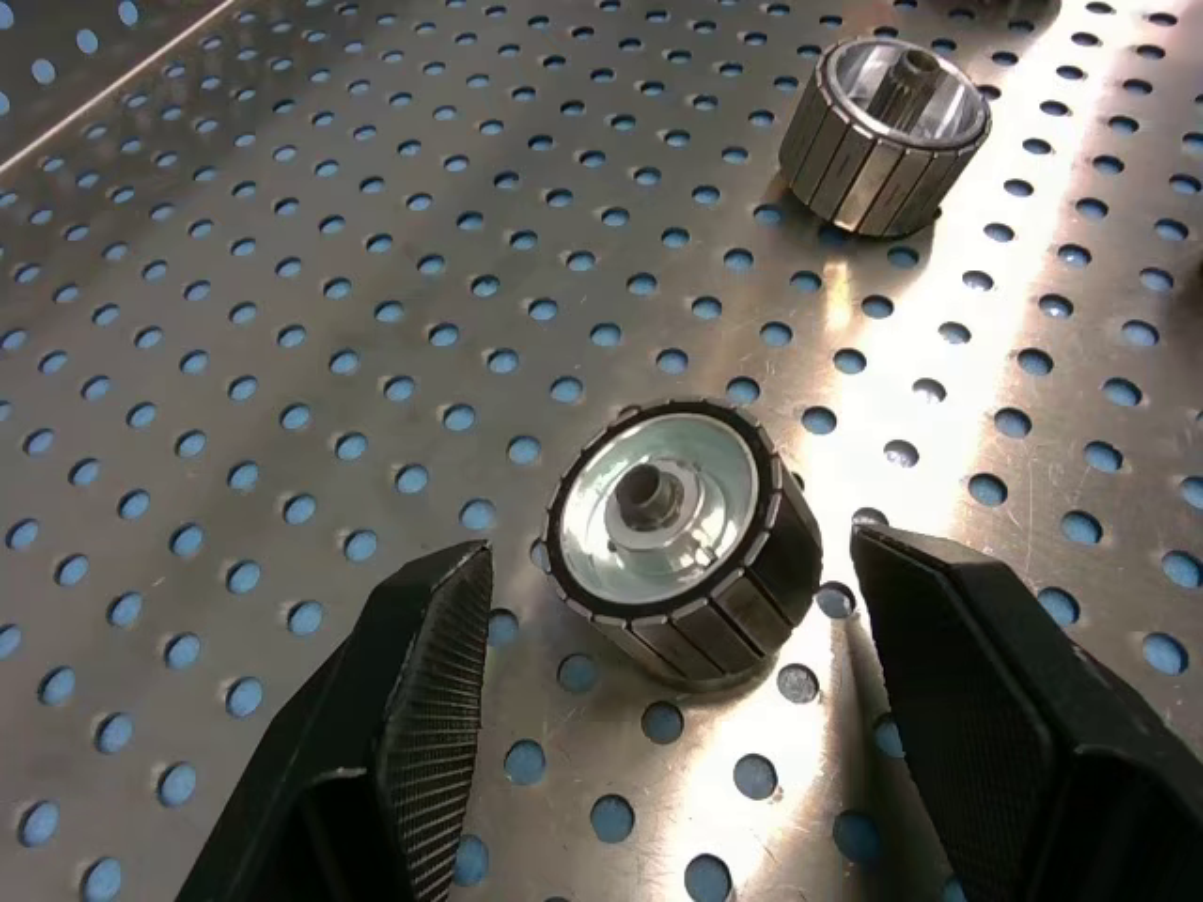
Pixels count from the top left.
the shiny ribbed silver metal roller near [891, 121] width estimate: 3.6 cm
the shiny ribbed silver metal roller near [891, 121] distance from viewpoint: 15.5 cm
